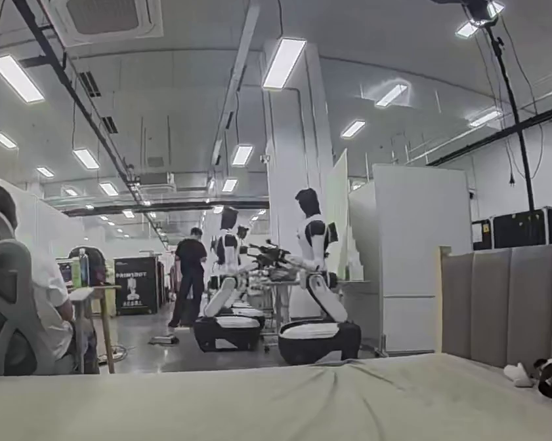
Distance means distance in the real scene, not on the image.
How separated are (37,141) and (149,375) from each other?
7.458m

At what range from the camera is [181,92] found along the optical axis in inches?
270.64

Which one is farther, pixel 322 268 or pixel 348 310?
pixel 348 310

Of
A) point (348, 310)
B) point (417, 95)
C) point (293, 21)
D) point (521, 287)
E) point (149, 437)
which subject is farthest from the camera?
point (417, 95)

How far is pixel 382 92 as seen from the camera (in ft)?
23.978

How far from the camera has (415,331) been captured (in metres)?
3.253

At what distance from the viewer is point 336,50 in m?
6.558

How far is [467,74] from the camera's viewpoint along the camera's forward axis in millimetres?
6782

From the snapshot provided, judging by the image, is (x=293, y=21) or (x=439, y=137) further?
(x=439, y=137)

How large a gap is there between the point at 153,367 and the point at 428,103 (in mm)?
7349

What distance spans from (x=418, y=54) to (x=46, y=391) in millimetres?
7513

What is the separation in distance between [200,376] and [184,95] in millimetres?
6821

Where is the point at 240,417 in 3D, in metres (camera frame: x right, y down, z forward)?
(-0.059, 0.373, 0.642)

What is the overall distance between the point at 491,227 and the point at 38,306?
4910 mm

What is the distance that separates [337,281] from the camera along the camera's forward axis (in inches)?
132.68

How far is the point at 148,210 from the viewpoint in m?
7.412

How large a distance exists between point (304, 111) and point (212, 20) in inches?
88.13

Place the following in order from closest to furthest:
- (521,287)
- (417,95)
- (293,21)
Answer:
1. (521,287)
2. (293,21)
3. (417,95)

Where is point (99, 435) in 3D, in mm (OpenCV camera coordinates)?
(-297, 362, 510)

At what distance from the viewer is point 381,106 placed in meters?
7.386

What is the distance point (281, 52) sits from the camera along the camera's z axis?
4.357 meters

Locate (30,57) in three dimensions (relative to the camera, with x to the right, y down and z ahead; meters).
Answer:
(-3.006, -2.399, 4.025)

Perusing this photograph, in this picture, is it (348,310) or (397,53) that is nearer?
(348,310)
